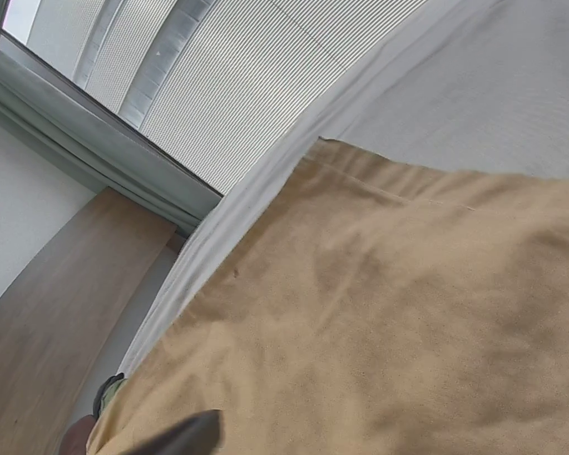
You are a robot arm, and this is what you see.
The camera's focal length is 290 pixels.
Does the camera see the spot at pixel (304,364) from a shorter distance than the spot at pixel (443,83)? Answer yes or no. yes
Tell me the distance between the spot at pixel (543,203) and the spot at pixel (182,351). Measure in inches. about 10.6 in
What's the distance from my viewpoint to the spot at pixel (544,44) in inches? about 4.5 in
